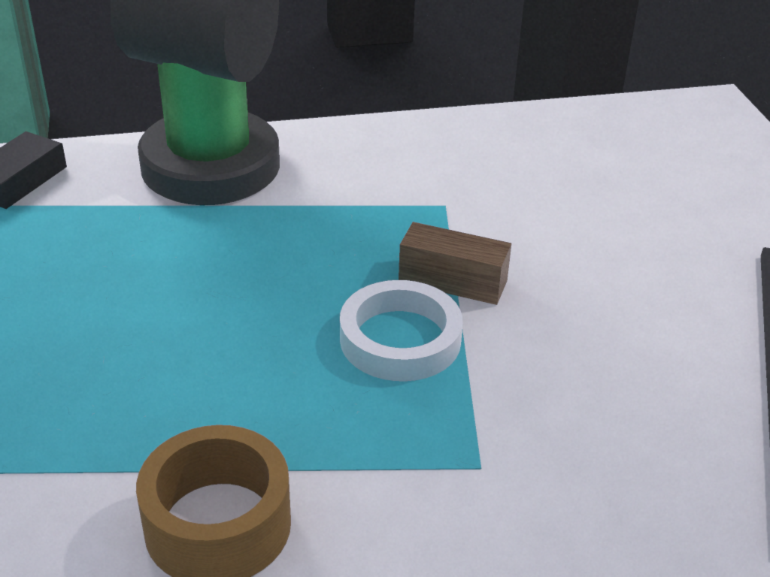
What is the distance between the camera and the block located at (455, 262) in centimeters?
94.7
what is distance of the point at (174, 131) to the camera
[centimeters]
106.1
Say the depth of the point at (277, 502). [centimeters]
71.7
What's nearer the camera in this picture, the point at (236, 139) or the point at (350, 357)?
point at (350, 357)
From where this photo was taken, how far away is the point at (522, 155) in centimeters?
116.1
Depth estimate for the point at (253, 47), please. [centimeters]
101.4
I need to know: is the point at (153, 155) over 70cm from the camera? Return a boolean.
true
